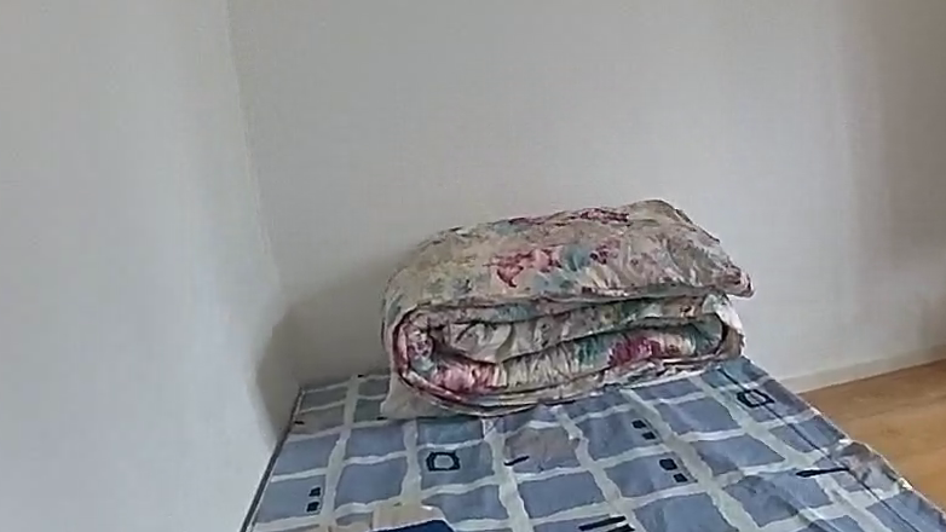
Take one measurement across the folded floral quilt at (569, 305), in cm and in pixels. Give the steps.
Real size ≈ 74.6 cm
Endpoints: (382, 335), (749, 277)
Size in pixels = √((749 - 382)² + (335 - 277)²) = 372 px
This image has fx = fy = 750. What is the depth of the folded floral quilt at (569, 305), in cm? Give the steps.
Distance = focal length × real size / size in pixels = 750 × 74.6 / 372 = 150.4 cm
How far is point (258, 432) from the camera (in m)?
1.44
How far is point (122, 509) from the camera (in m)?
0.77
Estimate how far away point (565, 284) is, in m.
1.43
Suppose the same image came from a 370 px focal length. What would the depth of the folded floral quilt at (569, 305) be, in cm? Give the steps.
Distance = focal length × real size / size in pixels = 370 × 74.6 / 372 = 74.2 cm
